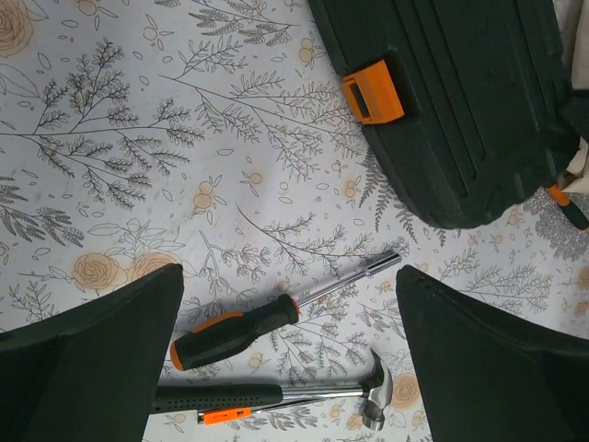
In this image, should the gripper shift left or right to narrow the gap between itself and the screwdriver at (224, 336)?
left
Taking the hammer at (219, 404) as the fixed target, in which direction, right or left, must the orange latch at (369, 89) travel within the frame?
left
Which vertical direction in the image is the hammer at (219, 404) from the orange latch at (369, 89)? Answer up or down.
down
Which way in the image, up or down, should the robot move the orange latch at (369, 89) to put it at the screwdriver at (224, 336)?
down
